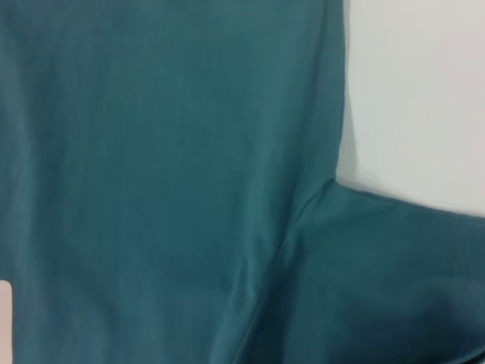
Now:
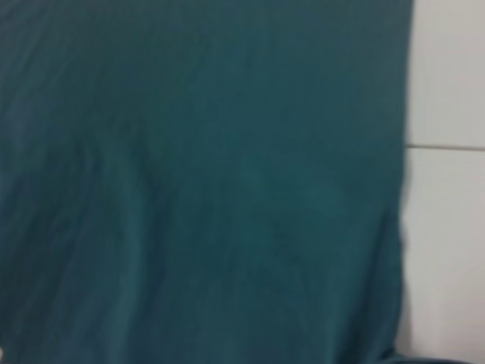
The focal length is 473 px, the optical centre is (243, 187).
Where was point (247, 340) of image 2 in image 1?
[176, 209]
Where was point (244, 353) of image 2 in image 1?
[175, 223]
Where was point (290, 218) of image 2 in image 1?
[203, 54]
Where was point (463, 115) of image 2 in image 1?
out of view
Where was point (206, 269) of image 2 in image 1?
[111, 139]
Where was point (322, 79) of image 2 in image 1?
out of view
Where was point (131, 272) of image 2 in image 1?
[20, 163]
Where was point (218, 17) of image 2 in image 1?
out of view
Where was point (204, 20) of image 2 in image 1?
out of view
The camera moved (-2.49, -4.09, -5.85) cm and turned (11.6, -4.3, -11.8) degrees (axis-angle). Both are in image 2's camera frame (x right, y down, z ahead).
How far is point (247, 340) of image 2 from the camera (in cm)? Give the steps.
Match in image 1: (176, 209)
Lens distortion: small
Without the rotation = (176, 209) rotated by (-11.6, 4.3, 11.8) degrees = (197, 295)
Disparity in x = 197 − 247 = -50 px
Pixels from centre = 197 − 243 = -46 px
Depth = (focal length × move right − pixels from centre × move ahead) / disparity = (473 × (-2.49) − (-46) × (-5.85)) / (-50) = (-1177.77 − 269.1) / (-50) = -1446.87 / (-50) = 28.9 cm
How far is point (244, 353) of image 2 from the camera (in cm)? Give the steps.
Match in image 1: (175, 223)
Lens distortion: small
Without the rotation = (175, 223) rotated by (-11.6, 4.3, 11.8) degrees = (193, 309)
Disparity in x = 193 − 244 = -51 px
Pixels from centre = 193 − 243 = -50 px
Depth = (focal length × move right − pixels from centre × move ahead) / disparity = (473 × (-2.49) − (-50) × (-5.85)) / (-51) = (-1177.77 − 292.5) / (-51) = -1470.27 / (-51) = 28.8 cm
